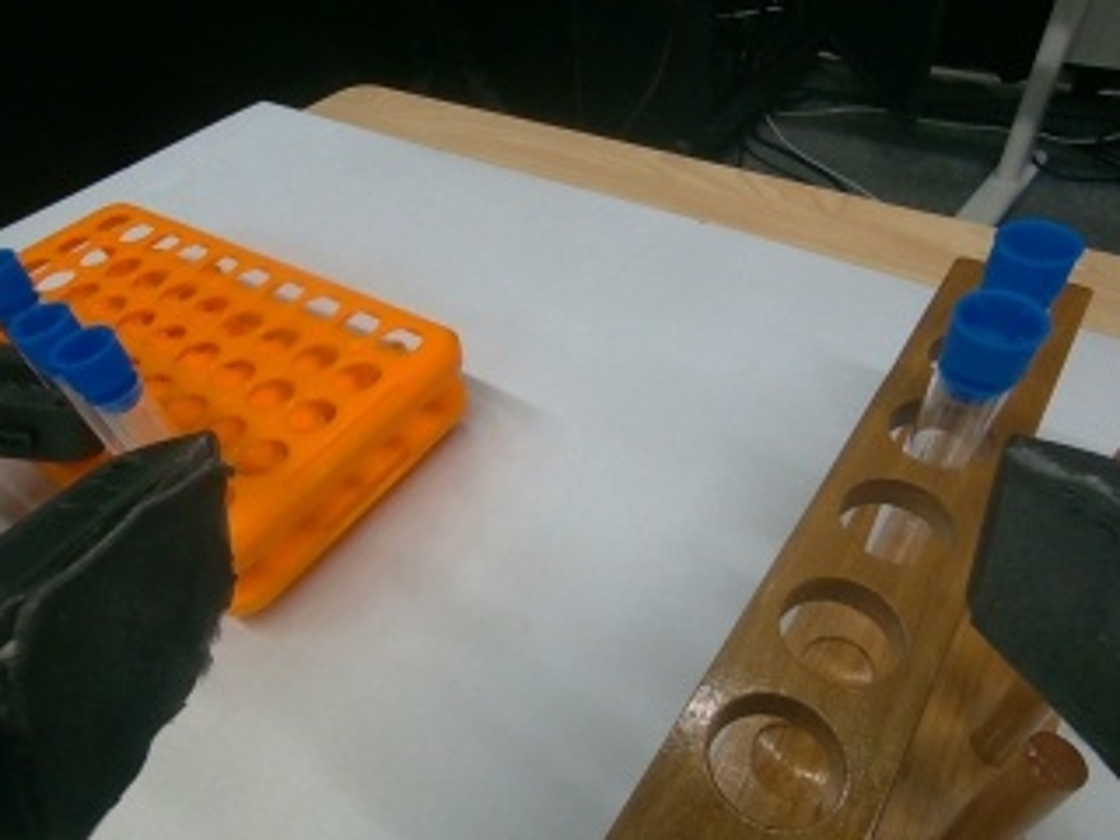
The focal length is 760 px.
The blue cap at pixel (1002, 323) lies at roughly 0.146 m from the camera.
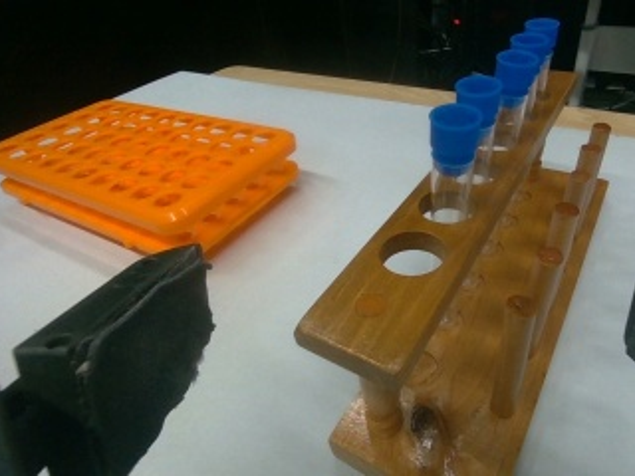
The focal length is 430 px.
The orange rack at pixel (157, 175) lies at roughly 0.289 m from the camera.
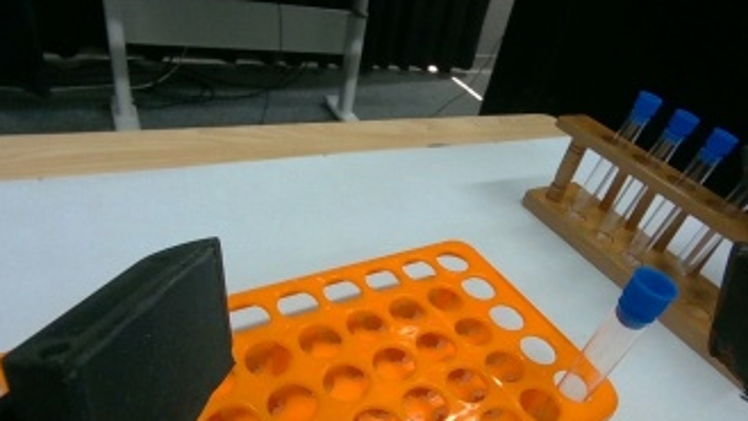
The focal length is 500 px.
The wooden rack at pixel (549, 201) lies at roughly 0.426 m from the camera.
